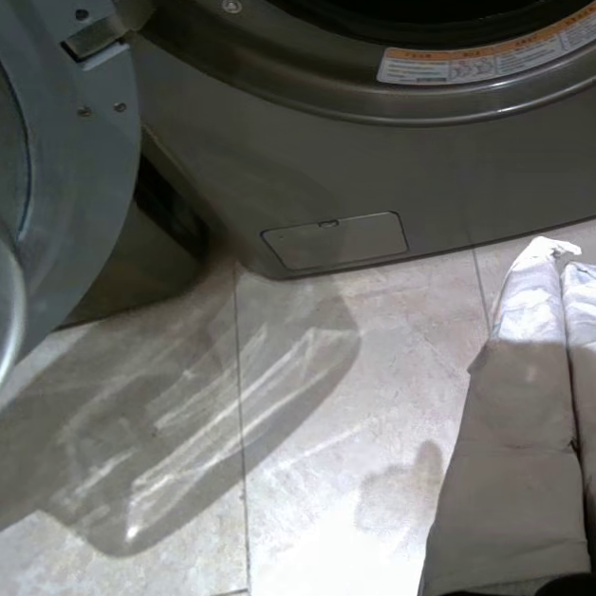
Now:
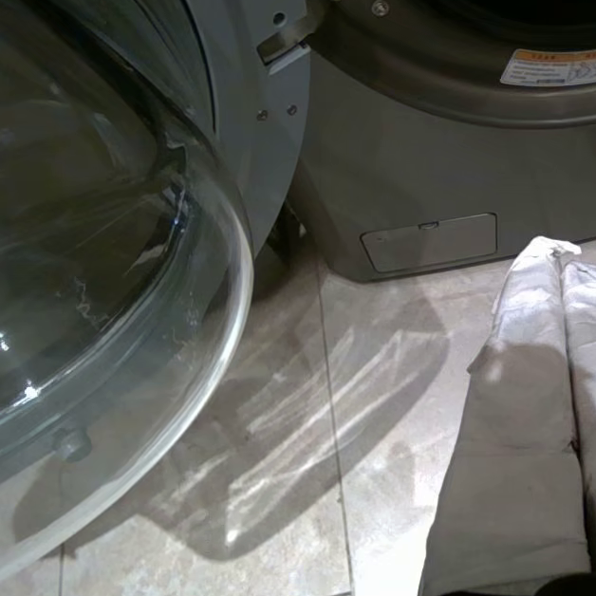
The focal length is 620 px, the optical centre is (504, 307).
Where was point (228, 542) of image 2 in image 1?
[128, 538]
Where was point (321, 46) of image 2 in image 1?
[165, 43]
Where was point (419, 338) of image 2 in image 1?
[330, 336]
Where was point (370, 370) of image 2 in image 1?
[281, 368]
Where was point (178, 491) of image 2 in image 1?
[82, 486]
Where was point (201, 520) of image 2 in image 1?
[103, 516]
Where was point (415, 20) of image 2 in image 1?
[271, 17]
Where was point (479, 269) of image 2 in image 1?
[395, 267]
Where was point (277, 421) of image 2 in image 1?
[185, 418]
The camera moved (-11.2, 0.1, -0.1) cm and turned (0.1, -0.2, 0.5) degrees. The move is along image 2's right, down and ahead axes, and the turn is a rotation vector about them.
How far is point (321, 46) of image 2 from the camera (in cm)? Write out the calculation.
Match in image 1: (165, 43)
Lens distortion: small
Without the rotation = (165, 43) rotated by (-0.1, 0.2, -0.5) degrees = (166, 48)
Shift in x = 166 - 321 = -155 px
Pixels from centre = 166 - 504 = -338 px
Depth = (focal length * move right - pixels from centre * move ahead) / shift = (620 * (-11.2) - (-338) * (-0.1)) / (-155) = (-6944 - 33.8) / (-155) = -6977.8 / (-155) = 45.0 cm
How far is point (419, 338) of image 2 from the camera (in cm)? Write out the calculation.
Match in image 1: (330, 336)
Lens distortion: small
Without the rotation = (330, 336) rotated by (-0.1, 0.2, -0.5) degrees = (333, 339)
Shift in x = 333 - 419 = -86 px
Pixels from centre = 333 - 504 = -171 px
Depth = (focal length * move right - pixels from centre * move ahead) / shift = (620 * (-11.2) - (-171) * (-0.1)) / (-86) = (-6944 - 17.1) / (-86) = -6961.1 / (-86) = 80.9 cm
